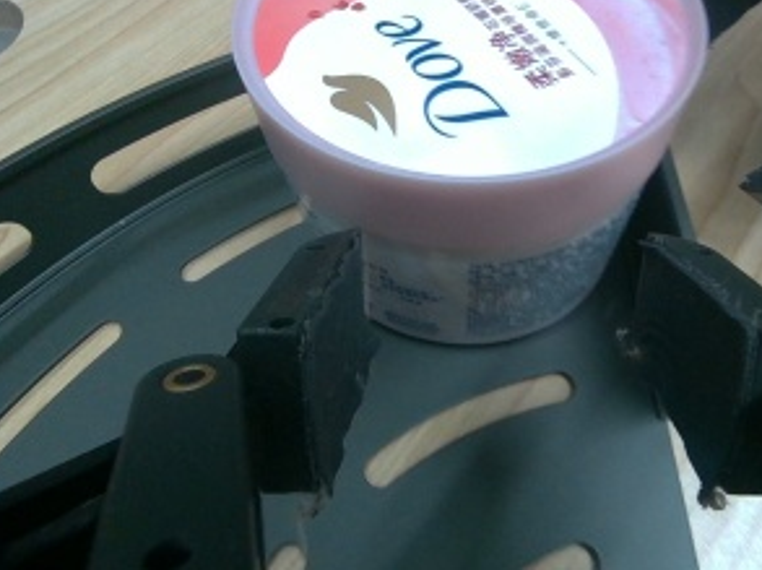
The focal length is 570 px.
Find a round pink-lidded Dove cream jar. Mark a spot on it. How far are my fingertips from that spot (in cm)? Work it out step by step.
Where the fingertips would meet: pixel (498, 295), depth ~ 11.4 cm
Round pink-lidded Dove cream jar: pixel (472, 74), depth ~ 10.6 cm
Ahead = object depth - fingertip depth = 10.6 - 11.4 = -0.8 cm
Right of the fingertips ~ -0.6 cm
Down from the fingertips ~ -4.2 cm
Straight-line distance = sqrt(ahead**2 + right**2 + down**2) = sqrt((-0.8)**2 + (-0.6)**2 + (-4.2)**2) = 4.3 cm
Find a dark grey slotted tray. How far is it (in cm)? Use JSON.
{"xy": [557, 480], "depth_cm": 13.6}
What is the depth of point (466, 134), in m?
0.099
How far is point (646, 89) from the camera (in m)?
0.105
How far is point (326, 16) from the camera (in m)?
0.115
